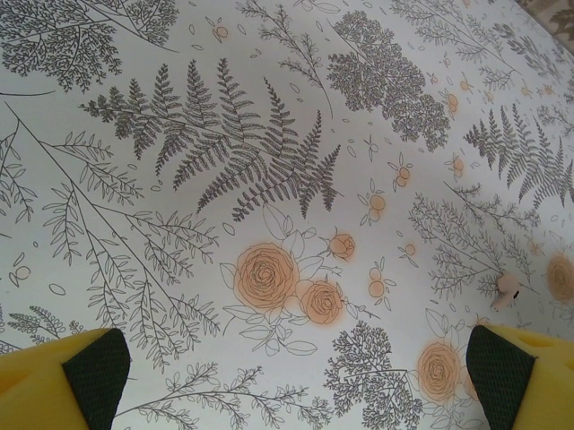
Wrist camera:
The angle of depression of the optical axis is 65 deg.
